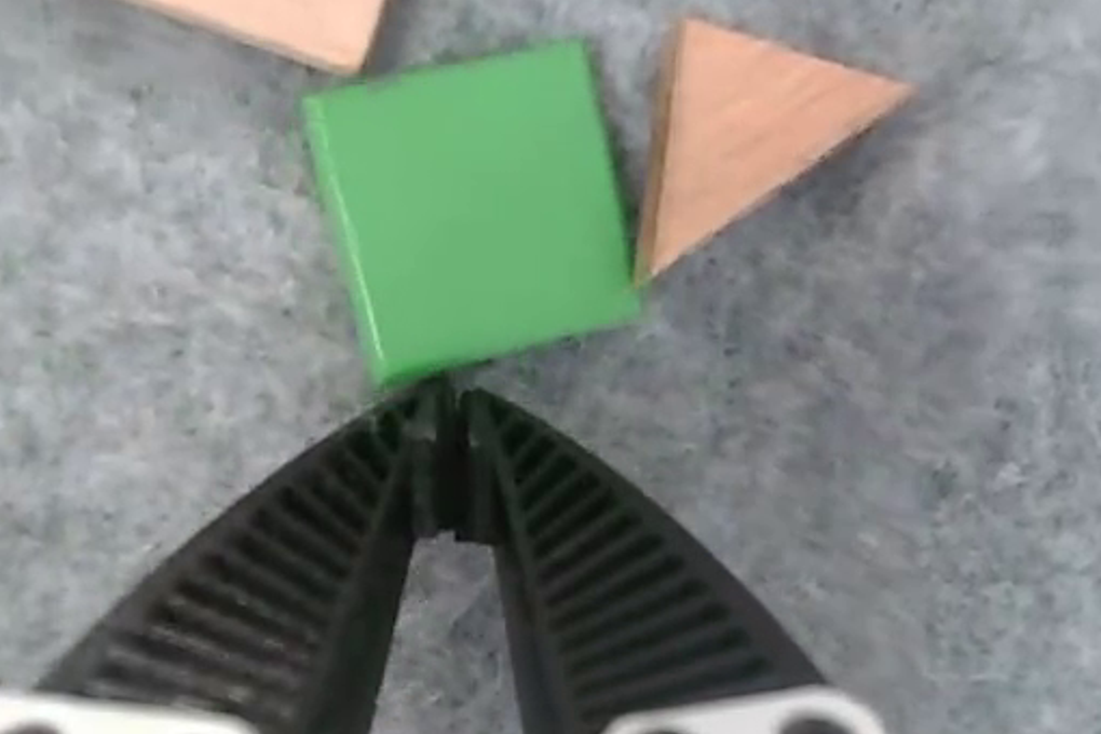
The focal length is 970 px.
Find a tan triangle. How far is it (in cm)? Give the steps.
Location: (741, 134)
Edges: (671, 37), (778, 189)
Size in the image = √((778 - 671)² + (189 - 37)²) = 186 px
Actual size ≈ 2.4 cm
Depth = focal length · actual size / size in the image = 970 · 2.4 / 186 = 12.5 cm
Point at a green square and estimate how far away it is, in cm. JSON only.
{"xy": [467, 208], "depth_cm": 11.7}
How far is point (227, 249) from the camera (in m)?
0.12
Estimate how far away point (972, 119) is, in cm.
14.0
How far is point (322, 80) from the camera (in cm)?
12.1
